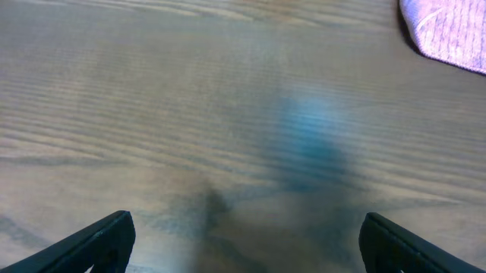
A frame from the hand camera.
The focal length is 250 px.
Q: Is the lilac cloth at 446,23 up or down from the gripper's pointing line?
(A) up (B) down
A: A
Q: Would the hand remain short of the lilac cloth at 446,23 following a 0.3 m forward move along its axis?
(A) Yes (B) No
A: B
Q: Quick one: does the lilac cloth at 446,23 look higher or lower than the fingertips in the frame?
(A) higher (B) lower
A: A
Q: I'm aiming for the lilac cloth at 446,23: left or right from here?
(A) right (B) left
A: A
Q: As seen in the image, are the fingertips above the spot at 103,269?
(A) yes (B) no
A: A
